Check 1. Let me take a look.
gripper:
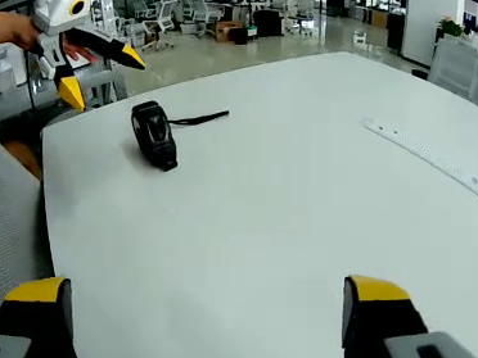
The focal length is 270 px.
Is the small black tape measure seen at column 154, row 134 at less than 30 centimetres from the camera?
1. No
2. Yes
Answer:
1
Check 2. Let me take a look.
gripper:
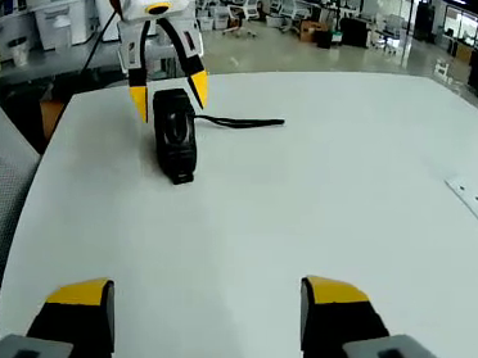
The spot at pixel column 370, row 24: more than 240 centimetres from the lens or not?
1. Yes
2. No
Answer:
1
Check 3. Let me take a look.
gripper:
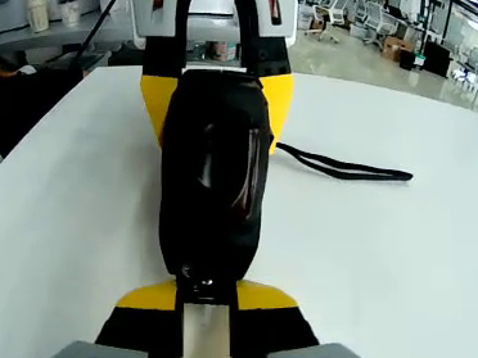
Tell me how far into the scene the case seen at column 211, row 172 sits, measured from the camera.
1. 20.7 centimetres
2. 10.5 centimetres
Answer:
2
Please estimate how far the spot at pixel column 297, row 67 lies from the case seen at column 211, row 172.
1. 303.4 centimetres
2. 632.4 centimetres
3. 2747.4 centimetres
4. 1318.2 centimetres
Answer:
1
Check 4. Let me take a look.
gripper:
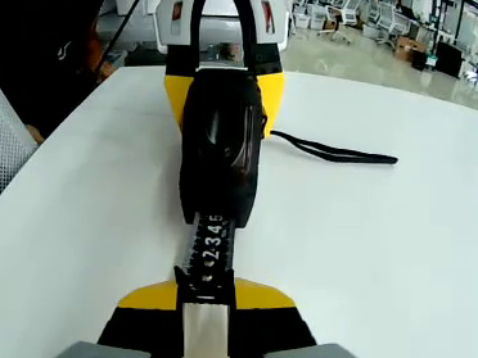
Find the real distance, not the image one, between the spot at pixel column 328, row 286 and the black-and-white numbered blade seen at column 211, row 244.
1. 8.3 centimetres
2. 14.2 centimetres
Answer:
1
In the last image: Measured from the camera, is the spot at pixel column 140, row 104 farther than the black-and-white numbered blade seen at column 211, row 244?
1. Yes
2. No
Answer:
1
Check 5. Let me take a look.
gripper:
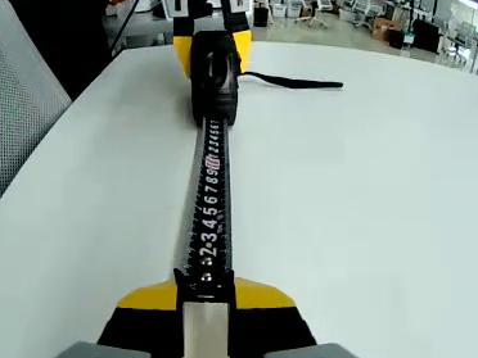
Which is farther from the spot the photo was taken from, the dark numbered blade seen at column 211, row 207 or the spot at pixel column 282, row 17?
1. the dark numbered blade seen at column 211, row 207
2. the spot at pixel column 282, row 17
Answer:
2
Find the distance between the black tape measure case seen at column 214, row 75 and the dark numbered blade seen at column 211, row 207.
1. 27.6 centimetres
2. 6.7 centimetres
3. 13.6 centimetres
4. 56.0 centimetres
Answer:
3
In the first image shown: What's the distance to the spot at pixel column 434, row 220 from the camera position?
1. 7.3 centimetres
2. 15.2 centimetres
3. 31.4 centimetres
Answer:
3
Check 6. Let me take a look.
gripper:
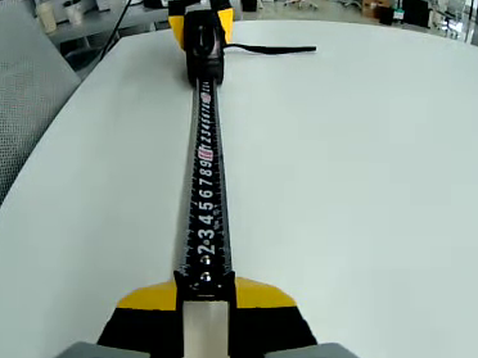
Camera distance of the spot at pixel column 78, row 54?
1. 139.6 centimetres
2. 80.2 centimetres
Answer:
1
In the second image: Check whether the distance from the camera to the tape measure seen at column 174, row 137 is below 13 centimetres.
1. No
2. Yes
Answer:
1
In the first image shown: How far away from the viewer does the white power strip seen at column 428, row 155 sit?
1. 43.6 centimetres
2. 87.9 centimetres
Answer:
1
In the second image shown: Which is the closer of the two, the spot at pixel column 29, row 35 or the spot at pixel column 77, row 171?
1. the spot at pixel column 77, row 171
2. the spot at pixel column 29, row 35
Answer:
1
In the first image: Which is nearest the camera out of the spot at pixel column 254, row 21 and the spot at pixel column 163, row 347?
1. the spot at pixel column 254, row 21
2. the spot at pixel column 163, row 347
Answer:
2
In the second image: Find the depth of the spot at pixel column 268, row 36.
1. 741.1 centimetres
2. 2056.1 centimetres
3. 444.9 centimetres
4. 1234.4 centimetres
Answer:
3
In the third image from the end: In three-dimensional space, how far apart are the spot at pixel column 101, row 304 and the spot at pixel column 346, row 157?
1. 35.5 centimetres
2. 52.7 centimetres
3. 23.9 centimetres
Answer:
3
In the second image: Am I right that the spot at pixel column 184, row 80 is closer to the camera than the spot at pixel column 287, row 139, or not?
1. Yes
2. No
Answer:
2
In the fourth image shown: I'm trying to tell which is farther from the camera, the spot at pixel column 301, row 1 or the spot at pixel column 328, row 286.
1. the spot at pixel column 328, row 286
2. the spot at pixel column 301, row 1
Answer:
2
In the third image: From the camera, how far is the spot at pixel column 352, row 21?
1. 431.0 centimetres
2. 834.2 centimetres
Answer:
1
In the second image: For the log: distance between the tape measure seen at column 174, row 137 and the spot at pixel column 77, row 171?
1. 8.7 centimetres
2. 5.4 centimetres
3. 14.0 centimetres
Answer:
3
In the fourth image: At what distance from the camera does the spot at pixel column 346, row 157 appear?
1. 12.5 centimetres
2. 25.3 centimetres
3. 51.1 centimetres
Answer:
2
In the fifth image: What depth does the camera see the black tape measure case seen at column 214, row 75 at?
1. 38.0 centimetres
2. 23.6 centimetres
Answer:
2
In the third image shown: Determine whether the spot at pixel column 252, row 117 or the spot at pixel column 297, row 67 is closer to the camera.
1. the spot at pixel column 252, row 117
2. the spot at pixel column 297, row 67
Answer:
1
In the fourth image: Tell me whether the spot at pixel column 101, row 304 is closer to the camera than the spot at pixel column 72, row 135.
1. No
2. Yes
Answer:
2
